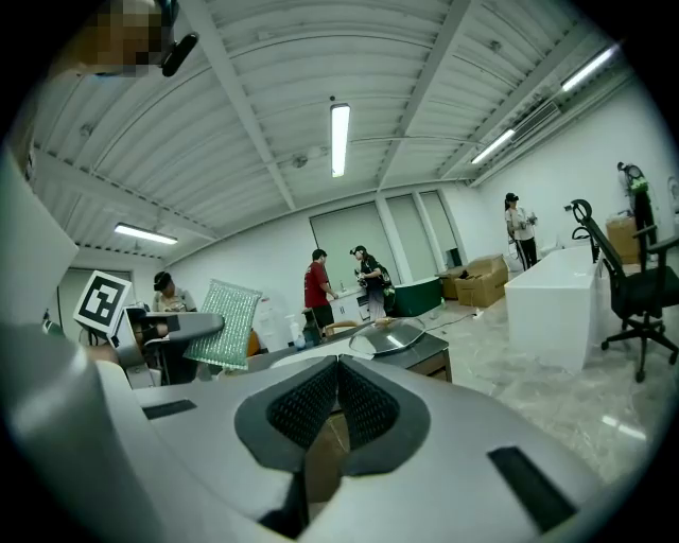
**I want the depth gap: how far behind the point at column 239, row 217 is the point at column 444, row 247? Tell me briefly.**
By about 0.69m.

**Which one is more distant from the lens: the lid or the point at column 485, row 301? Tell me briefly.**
The point at column 485, row 301.

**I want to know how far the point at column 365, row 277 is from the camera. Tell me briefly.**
Roughly 2.49m from the viewpoint.

